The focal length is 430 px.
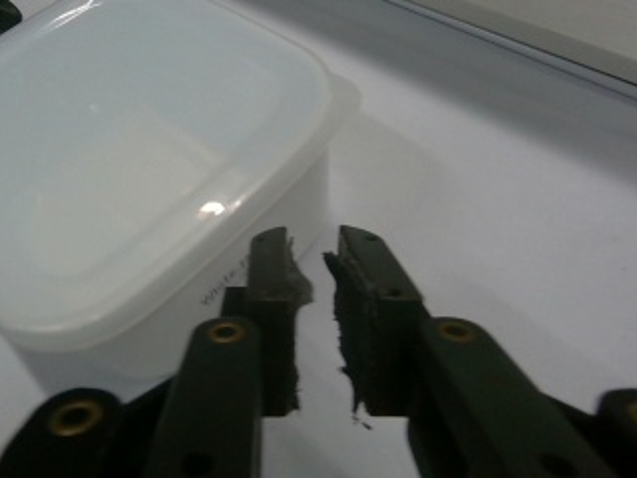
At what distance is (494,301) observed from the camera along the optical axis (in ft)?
0.518

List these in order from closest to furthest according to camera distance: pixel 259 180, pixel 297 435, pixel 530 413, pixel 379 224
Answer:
pixel 530 413 → pixel 259 180 → pixel 297 435 → pixel 379 224

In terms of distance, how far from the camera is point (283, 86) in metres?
0.124

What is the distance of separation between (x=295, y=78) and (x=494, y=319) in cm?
10.4

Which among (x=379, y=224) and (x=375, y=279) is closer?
(x=375, y=279)

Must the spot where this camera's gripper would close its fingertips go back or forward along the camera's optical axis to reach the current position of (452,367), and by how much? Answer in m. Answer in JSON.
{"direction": "back", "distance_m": 0.048}

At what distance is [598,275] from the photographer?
161 mm

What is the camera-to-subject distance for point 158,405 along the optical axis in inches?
2.46

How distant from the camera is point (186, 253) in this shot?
0.330ft

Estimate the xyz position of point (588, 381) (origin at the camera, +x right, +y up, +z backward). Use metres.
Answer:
(0.084, -0.045, -0.144)

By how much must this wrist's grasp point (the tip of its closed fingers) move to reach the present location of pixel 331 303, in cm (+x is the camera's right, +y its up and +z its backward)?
(0.7, -1.7, -4.7)

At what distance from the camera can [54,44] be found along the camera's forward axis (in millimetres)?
141

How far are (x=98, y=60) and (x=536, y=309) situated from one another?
0.171m

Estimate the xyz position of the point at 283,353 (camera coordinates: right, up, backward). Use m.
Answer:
(-0.006, -0.021, -0.078)

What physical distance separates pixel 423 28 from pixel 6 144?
0.658 ft

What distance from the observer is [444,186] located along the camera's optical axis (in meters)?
0.182

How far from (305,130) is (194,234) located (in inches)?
1.60

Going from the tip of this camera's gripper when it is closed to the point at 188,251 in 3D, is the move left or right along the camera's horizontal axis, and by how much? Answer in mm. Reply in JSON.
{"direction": "left", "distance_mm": 29}

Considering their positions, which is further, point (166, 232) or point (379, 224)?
point (379, 224)

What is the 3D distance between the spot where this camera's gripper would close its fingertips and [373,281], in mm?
32

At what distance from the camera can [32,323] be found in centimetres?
9.0

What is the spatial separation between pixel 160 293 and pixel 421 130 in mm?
142

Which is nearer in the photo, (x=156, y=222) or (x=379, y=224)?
(x=156, y=222)

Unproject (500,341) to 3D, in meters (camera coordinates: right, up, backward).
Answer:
(0.060, -0.034, -0.151)

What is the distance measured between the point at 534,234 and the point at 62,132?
0.167 meters

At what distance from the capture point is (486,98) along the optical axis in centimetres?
20.4

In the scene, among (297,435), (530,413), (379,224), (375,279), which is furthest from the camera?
(379,224)
